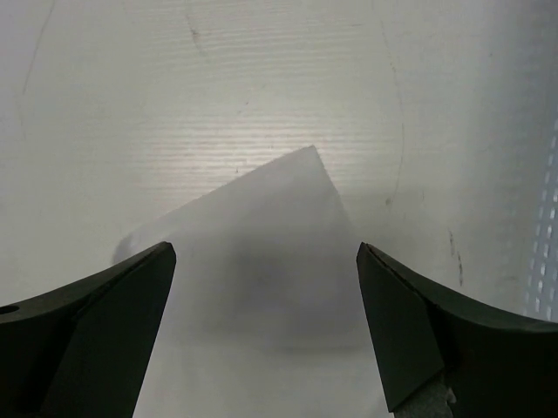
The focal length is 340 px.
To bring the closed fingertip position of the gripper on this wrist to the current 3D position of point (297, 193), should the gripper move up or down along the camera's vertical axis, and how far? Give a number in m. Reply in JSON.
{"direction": "up", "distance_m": 0.030}

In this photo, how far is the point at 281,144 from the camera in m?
0.22

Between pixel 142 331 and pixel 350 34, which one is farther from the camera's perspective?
pixel 350 34

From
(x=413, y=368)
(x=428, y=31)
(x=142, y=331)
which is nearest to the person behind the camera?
(x=413, y=368)

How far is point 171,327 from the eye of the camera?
23.3 cm

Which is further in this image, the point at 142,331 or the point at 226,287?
the point at 226,287

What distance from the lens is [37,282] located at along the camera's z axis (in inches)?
9.15

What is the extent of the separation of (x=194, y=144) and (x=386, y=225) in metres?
0.14

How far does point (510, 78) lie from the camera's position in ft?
0.70

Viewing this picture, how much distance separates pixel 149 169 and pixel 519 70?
0.25 m

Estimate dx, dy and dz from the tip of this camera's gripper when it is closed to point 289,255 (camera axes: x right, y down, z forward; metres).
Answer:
(0.013, 0.011, 0.078)

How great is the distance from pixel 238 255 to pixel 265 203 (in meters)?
0.04

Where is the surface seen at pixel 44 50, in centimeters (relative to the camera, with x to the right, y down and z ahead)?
(-15.3, -10.6, 22.0)

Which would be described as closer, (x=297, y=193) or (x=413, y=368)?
(x=413, y=368)

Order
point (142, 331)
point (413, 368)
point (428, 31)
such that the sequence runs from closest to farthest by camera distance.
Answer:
point (413, 368) → point (142, 331) → point (428, 31)

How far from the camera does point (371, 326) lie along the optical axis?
0.422 feet

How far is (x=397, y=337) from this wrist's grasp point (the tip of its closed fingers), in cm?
6.6

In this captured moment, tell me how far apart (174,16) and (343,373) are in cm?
26.2

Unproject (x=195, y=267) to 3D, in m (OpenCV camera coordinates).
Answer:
(-0.056, 0.036, 0.229)

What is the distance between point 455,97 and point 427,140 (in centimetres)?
3.2

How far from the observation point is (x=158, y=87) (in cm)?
22.0

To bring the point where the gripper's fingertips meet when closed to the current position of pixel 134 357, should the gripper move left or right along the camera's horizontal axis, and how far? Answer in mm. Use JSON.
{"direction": "left", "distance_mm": 41}

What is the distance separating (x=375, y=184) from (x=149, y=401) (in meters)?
0.22

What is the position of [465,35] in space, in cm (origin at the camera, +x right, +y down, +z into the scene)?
(11.7, -11.3, 21.3)

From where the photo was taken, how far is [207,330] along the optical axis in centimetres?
23.3

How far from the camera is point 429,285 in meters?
0.10

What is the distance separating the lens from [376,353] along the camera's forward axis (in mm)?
124
